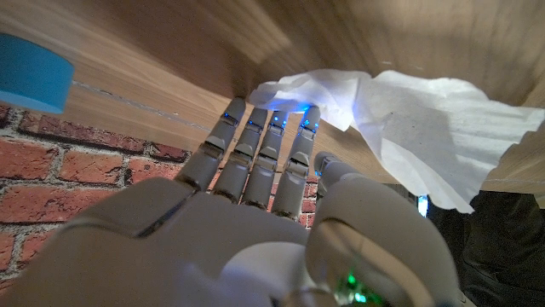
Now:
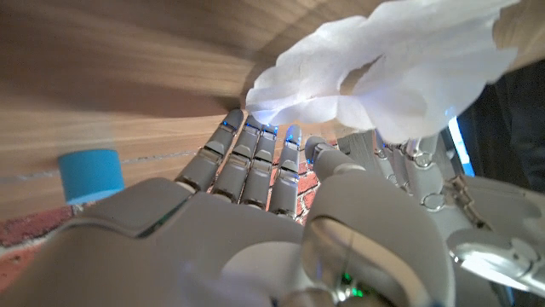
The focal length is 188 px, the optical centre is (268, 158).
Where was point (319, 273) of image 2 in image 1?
moved
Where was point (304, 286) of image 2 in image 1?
moved
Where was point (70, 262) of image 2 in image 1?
on the gripper
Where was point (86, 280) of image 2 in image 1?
on the gripper
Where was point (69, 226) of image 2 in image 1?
on the gripper
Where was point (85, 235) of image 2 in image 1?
on the gripper
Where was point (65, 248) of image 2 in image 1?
on the gripper
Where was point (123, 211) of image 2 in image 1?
on the gripper
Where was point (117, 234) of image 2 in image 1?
on the gripper
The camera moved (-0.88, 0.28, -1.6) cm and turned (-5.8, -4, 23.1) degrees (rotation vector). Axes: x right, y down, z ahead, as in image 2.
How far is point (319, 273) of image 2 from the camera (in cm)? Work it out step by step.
In image 1: it moved, so can't triangulate
Estimated depth ~ 5.2 cm
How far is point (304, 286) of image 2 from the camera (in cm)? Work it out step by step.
In image 1: it moved, so can't triangulate
Estimated depth ~ 5.3 cm
